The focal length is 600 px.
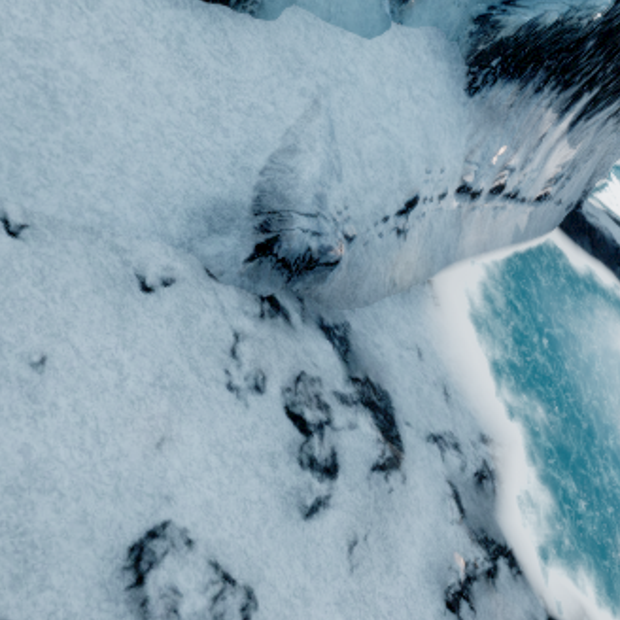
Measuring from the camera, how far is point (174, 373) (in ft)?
18.1

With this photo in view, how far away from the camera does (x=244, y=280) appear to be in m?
6.42

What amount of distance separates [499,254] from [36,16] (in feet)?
31.9

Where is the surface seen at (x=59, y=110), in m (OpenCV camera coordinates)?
(-2.24, -1.76, 5.44)

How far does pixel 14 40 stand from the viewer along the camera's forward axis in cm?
525

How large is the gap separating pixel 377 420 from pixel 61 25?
5217mm

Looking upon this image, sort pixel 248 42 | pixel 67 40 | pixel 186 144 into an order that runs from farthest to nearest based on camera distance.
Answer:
1. pixel 248 42
2. pixel 186 144
3. pixel 67 40

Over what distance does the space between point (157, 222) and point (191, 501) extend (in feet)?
8.85

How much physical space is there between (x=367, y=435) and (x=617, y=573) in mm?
7124

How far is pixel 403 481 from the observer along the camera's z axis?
7.11m

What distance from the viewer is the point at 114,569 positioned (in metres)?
4.38

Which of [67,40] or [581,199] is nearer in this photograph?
[67,40]

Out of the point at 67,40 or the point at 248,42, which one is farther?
the point at 248,42

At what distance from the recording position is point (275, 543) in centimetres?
549

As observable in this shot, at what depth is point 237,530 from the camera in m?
5.27

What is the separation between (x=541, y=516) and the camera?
987 cm

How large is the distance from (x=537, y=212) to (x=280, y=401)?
9.50 metres

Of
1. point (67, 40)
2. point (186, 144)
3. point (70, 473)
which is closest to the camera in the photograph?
point (70, 473)

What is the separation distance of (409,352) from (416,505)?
2349 millimetres

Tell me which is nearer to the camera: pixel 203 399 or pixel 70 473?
pixel 70 473

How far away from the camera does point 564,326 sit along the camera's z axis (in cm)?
1395

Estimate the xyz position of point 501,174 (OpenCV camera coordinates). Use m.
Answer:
(3.47, -2.42, 11.18)

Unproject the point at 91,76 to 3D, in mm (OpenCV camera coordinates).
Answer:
(-2031, -2151, 5682)
